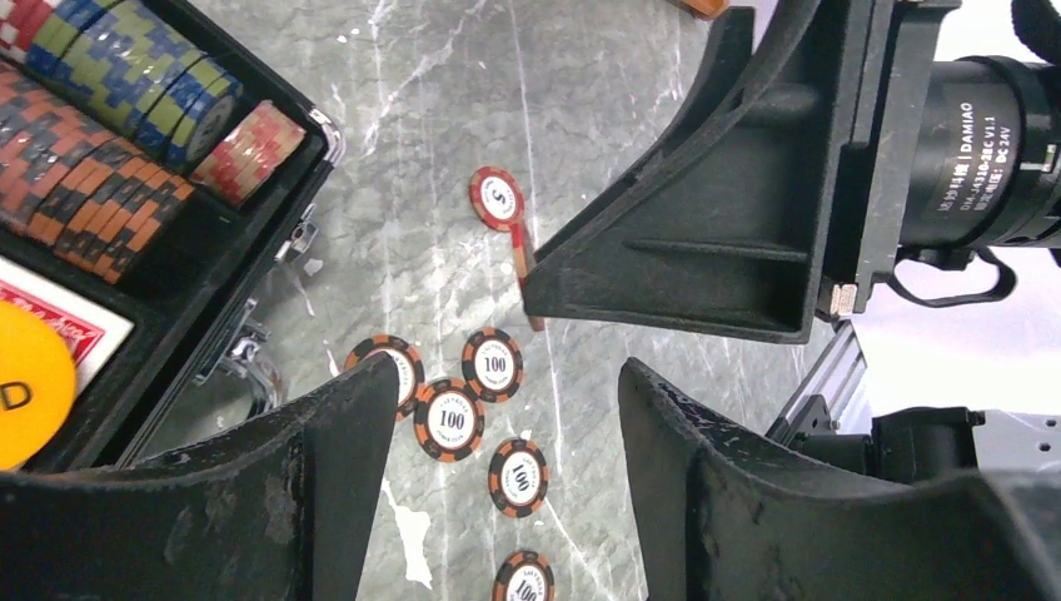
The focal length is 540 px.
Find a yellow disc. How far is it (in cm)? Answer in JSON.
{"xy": [38, 378], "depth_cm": 14.2}
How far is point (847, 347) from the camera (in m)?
0.681
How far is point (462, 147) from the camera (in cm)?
31.0
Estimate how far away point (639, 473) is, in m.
0.121
